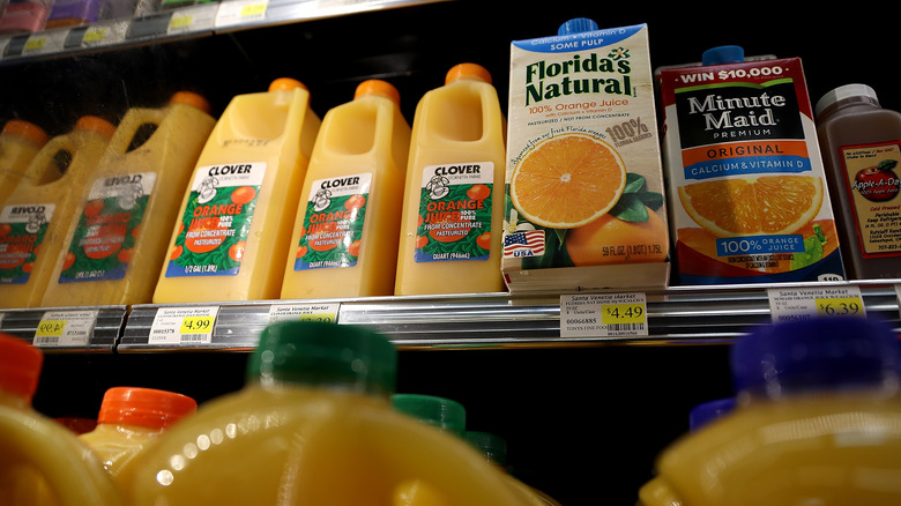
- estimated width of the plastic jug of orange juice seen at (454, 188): 3.7 in
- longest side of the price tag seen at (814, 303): 2.7 in
